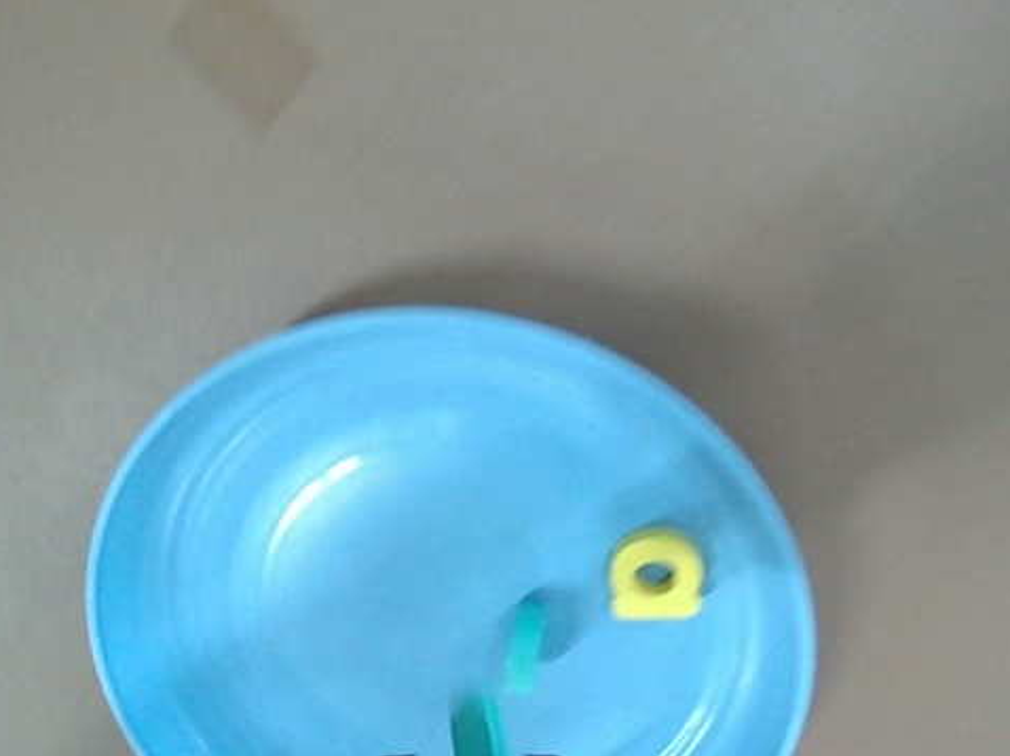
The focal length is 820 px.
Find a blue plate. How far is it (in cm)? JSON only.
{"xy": [326, 537], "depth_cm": 23.3}
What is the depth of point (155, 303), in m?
0.21
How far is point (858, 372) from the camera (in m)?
0.21
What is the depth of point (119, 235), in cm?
20.8
